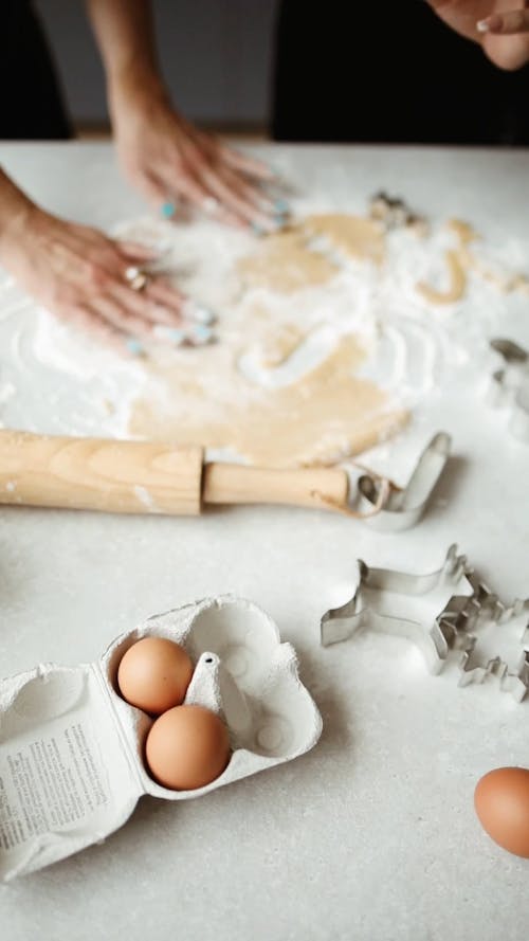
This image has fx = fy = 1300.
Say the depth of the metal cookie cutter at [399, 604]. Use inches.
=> 32.2 inches.
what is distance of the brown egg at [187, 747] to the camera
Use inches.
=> 27.5 inches.
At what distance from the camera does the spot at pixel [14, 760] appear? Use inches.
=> 28.3 inches.
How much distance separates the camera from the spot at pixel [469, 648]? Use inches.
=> 30.9 inches.
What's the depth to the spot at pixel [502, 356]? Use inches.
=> 37.4 inches.
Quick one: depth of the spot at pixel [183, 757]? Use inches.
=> 27.5 inches.
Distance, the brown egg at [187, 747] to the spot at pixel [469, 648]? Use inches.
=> 7.5 inches.
